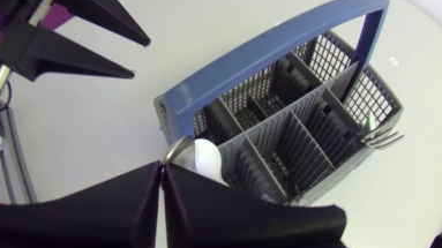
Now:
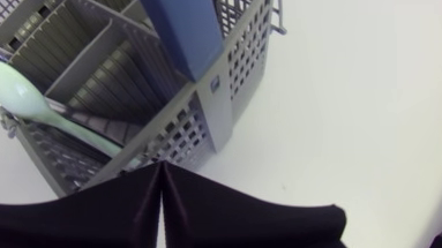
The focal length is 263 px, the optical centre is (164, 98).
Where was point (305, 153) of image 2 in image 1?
[377, 200]
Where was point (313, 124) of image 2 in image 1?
[380, 182]
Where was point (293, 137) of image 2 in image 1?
[371, 192]
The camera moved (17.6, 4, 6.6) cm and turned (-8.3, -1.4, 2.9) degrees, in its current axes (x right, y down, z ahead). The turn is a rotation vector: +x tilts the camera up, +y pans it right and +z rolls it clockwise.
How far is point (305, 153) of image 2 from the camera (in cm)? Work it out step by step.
In image 1: (377, 200)
Lens distortion: too large to triangulate
Depth ≈ 17.8 cm
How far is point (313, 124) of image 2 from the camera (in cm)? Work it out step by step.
In image 1: (380, 182)
Lens distortion: too large to triangulate
Depth ≈ 18.6 cm
